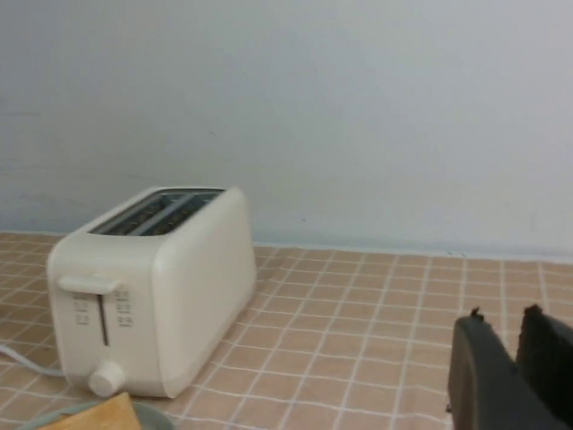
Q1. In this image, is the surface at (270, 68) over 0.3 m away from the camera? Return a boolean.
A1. True

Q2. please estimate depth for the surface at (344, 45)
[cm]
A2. 75.5

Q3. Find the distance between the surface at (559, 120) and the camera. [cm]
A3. 70.5

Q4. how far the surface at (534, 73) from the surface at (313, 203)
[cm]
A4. 36.0

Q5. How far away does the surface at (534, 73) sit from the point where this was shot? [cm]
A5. 69.4

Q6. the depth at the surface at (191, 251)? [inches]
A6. 20.5

